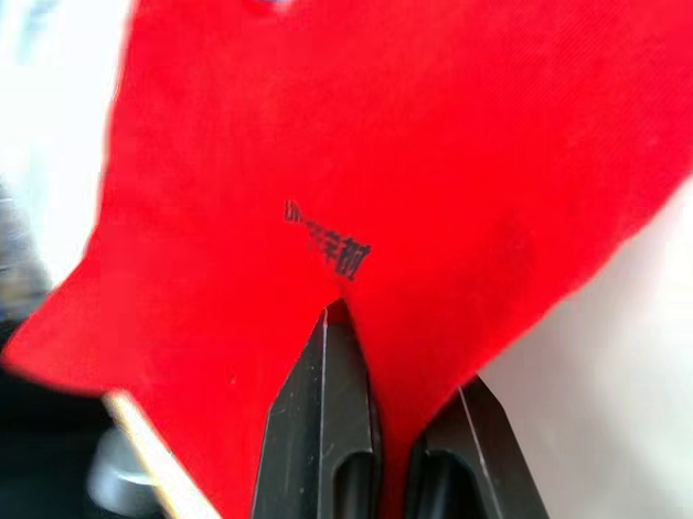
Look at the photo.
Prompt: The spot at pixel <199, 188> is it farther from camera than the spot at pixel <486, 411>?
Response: Yes.

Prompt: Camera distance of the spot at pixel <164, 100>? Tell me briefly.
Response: Somewhere near 17.0 cm.

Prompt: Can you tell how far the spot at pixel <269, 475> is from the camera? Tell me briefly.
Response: About 5.5 cm.

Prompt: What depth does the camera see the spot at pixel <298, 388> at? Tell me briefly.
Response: Around 6.5 cm.

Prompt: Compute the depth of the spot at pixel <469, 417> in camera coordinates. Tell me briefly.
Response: 6.2 cm, roughly.

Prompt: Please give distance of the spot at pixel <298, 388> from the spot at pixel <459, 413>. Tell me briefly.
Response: Straight line: 2.4 cm.

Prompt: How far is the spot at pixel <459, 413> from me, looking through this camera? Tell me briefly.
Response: Its depth is about 6.2 cm.

